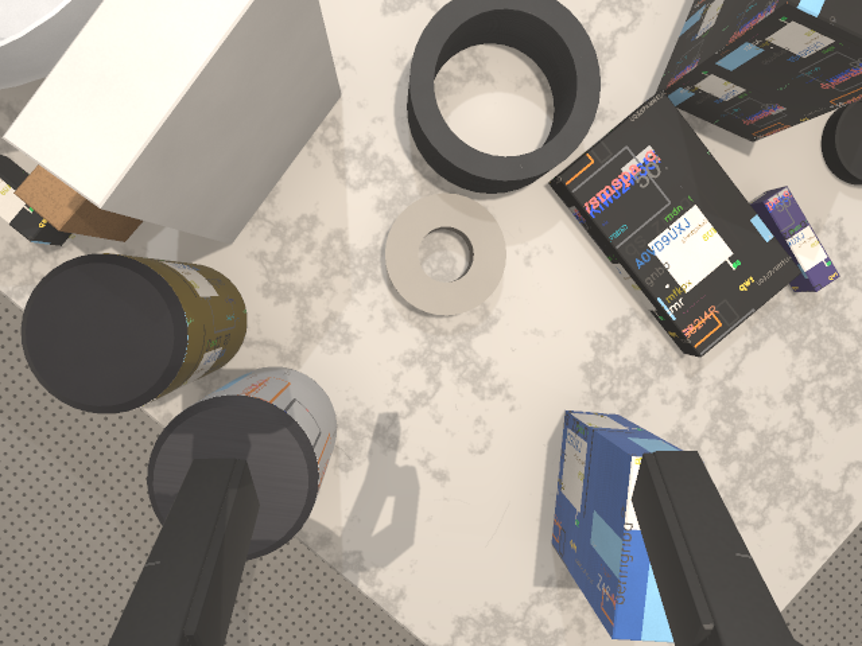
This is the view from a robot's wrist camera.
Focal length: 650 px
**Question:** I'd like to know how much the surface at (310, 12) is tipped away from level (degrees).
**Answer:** 90

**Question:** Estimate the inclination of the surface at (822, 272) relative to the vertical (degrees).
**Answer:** 90

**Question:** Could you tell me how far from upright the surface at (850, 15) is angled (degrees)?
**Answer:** 90

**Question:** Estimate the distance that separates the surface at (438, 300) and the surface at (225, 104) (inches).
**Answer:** 6.6

